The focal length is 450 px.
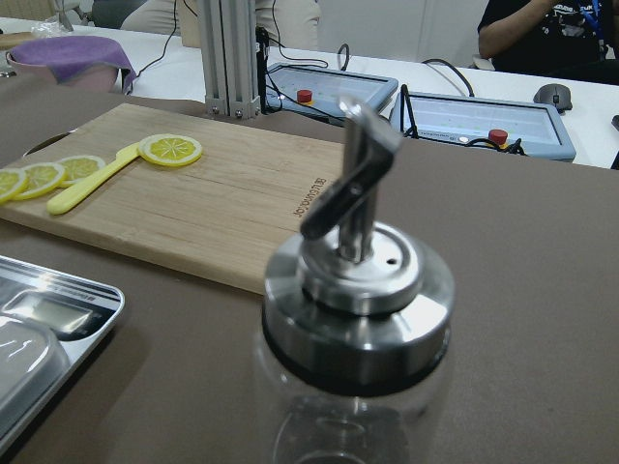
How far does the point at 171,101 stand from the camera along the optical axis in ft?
2.006

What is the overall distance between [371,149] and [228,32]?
487 mm

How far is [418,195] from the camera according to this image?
448 mm

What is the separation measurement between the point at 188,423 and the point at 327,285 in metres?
0.188

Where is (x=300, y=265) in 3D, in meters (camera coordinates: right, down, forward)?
(-0.003, 0.009, 0.114)

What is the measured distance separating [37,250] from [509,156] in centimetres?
49.0

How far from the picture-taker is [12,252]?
1.192ft

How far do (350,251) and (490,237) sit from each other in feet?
1.055

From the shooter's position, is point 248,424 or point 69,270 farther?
point 69,270

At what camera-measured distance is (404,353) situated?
106 mm

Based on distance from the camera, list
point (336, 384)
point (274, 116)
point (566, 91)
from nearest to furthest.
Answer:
point (336, 384)
point (274, 116)
point (566, 91)

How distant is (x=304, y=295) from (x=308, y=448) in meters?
0.053

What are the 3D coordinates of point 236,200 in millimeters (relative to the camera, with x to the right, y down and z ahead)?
(-67, -27, 406)

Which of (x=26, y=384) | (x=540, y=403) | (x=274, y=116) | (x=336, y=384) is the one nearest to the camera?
(x=336, y=384)

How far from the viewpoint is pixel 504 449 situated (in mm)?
245

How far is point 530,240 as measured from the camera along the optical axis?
15.57 inches

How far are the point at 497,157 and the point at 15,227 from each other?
49.6 cm

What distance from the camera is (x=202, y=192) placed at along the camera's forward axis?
414mm

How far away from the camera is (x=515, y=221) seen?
41.6 cm

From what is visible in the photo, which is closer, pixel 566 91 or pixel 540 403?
pixel 540 403

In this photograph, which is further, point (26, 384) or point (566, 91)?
point (566, 91)

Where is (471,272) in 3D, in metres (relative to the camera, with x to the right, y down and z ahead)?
(0.129, 0.033, 0.360)

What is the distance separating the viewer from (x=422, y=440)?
9.78 inches
